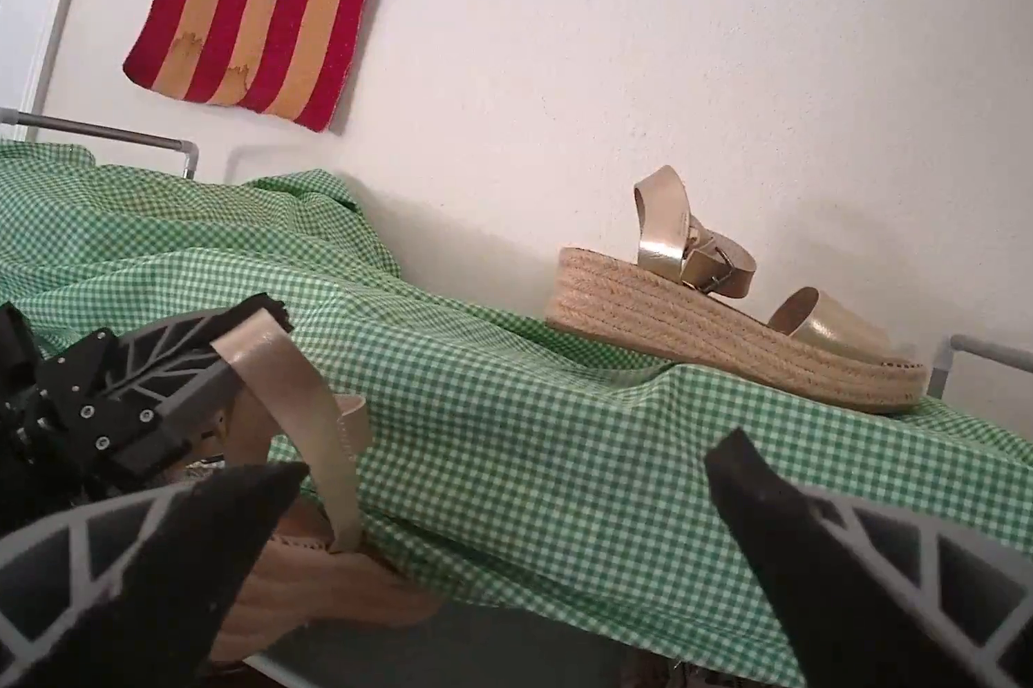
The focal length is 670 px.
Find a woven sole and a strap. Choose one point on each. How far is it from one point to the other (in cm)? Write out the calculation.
Woven sole: pixel (605, 301), depth ≈ 42.6 cm
Strap: pixel (679, 249), depth ≈ 40.7 cm
Difference in the image plane ≈ 5.3 cm
Depth difference = 42.6 - 40.7 = 1.9 cm
Straight-line distance = √(difference in the image plane² + depth difference²) = √(5.3² + 1.9²) = 5.6 cm
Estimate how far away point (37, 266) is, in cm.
47.7
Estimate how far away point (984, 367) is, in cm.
53.2
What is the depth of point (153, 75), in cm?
86.5
